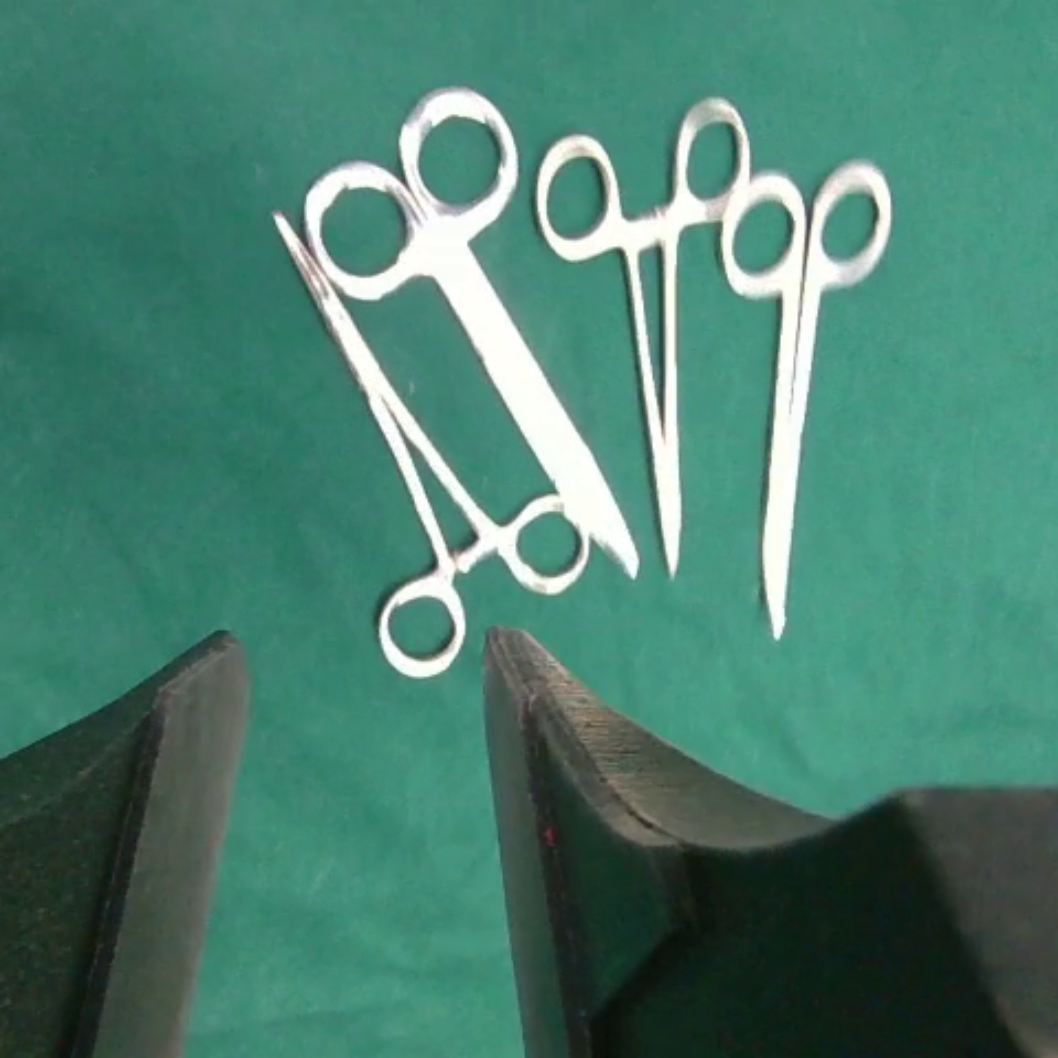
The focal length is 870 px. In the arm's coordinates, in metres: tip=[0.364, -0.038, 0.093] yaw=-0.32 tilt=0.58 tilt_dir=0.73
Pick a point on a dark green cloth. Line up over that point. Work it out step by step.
Dark green cloth: pixel (31, 428)
Spot straight below the gripper: (278, 508)
Gap right in the image: about -0.054 m
Gap up in the image: about 0.025 m
Image right, in the arm's axes = (cos(yaw), sin(yaw)) = (cos(-0.32), sin(-0.32)) = (0.949, -0.315)
Image up, in the arm's axes = (-sin(yaw), cos(yaw)) = (0.315, 0.949)
Move = gap right * image right + gap up * image up = -0.054 * (0.949, -0.315) + 0.025 * (0.315, 0.949) = (-0.043, 0.041) m
New position = tip + move = (0.364, -0.038) + (-0.043, 0.041) = (0.321, 0.003) m
Length of the move = sqrt((-0.043)^2 + 0.041^2) = 0.059 m
Already lined up (within 0.02 m)? 0.059 >= 0.02, so no
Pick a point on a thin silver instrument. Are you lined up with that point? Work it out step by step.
Thin silver instrument: pixel (805, 274)
Spot straight below the gripper: (278, 508)
Gap right in the image: about 0.149 m
Gap up in the image: about 0.053 m
Image right, in the arm's axes = (cos(yaw), sin(yaw)) = (cos(-0.32), sin(-0.32)) = (0.949, -0.315)
Image up, in the arm's axes = (-sin(yaw), cos(yaw)) = (0.315, 0.949)
Move = gap right * image right + gap up * image up = 0.149 * (0.949, -0.315) + 0.053 * (0.315, 0.949) = (0.158, 0.003) m
New position = tip + move = (0.364, -0.038) + (0.158, 0.003) = (0.522, -0.035) m
Length of the move = sqrt(0.158^2 + 0.003^2) = 0.158 m
Lined up (within 0.02 m)? 0.158 >= 0.02, so no
